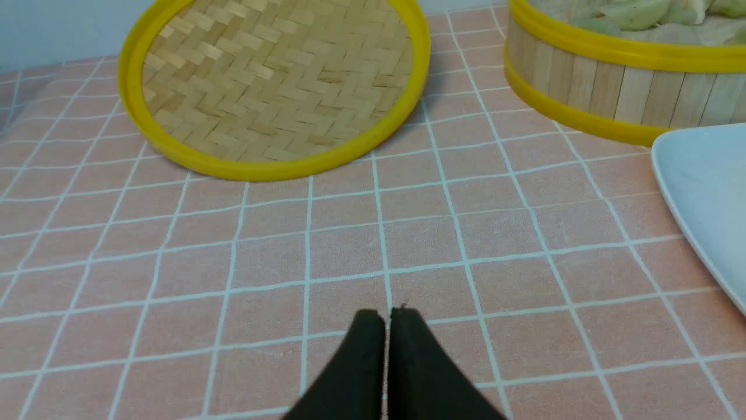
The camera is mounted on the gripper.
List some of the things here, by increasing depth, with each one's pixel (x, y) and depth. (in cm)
1. white plate: [700, 172]; 33.8 cm
2. yellow round bamboo tray: [619, 89]; 36.3 cm
3. green dumpling: [603, 25]; 44.5 cm
4. yellow round bamboo tray: [253, 90]; 46.2 cm

